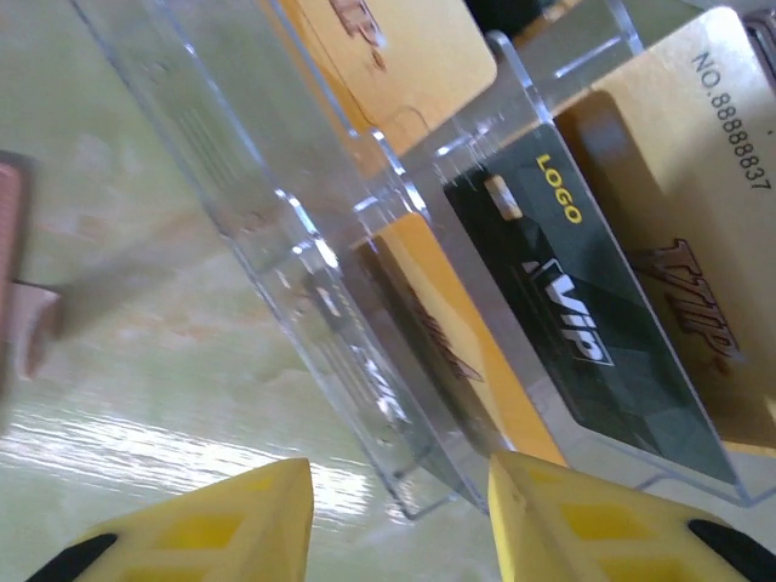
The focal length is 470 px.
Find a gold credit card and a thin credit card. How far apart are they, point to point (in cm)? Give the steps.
Gold credit card: at (403, 63), depth ≈ 10.5 cm
Thin credit card: at (551, 254), depth ≈ 11.0 cm
Offset in the image plane ≈ 5.4 cm
Depth offset = 11.0 − 10.5 = 0.5 cm
Straight-line distance = √(offset in the image plane² + depth offset²) = √(5.4² + 0.5²) = 5.4 cm
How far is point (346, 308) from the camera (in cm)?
18.3
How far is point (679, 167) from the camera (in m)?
0.087
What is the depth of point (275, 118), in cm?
17.4
